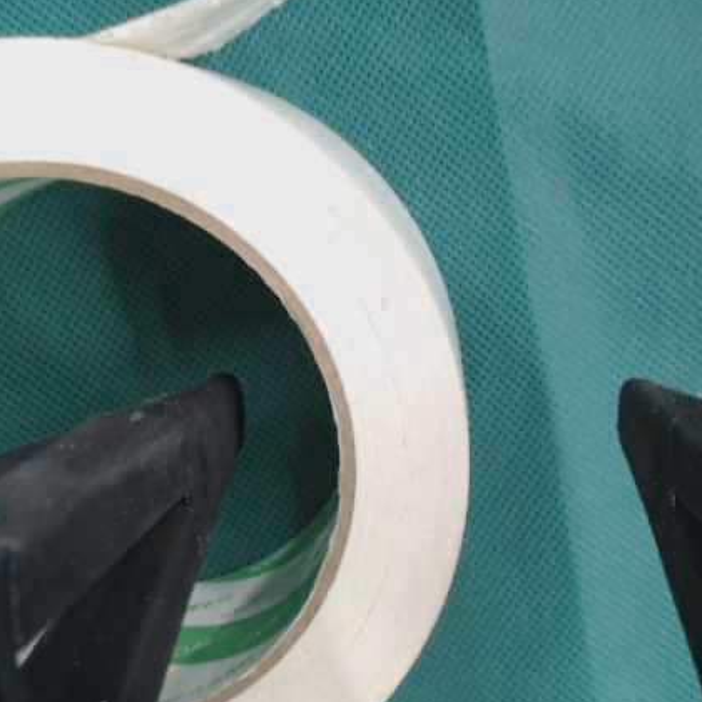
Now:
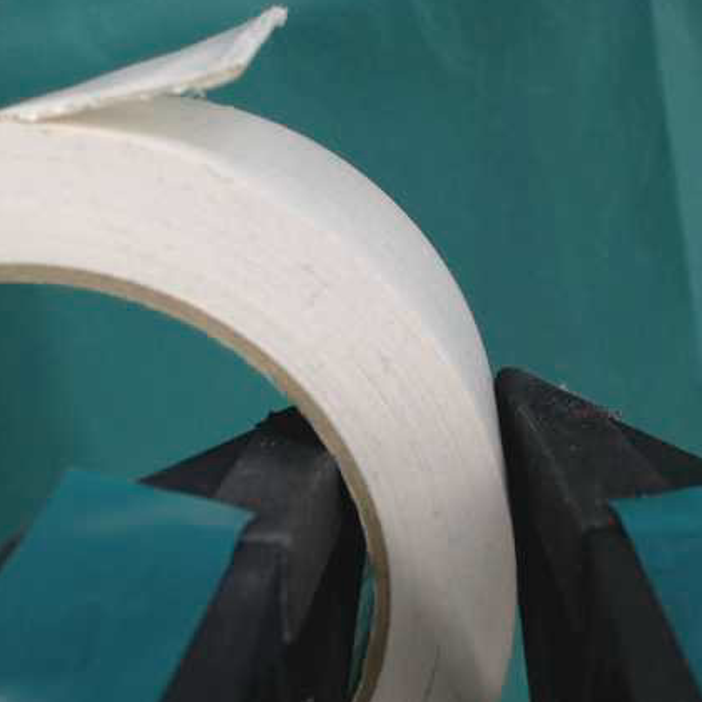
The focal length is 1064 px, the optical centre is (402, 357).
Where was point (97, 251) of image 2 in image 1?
moved
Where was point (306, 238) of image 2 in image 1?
moved
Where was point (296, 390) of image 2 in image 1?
moved
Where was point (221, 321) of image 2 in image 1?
moved
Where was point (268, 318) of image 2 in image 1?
moved
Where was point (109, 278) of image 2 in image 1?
moved
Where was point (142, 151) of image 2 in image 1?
moved
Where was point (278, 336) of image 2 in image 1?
moved
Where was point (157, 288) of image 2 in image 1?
moved
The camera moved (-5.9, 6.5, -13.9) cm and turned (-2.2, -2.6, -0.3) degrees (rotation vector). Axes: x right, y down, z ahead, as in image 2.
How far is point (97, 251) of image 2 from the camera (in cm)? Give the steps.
In image 1: it moved, so can't triangulate
Estimated depth ≈ 10.8 cm
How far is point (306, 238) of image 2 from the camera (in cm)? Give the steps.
In image 1: it moved, so can't triangulate
Estimated depth ≈ 10.8 cm
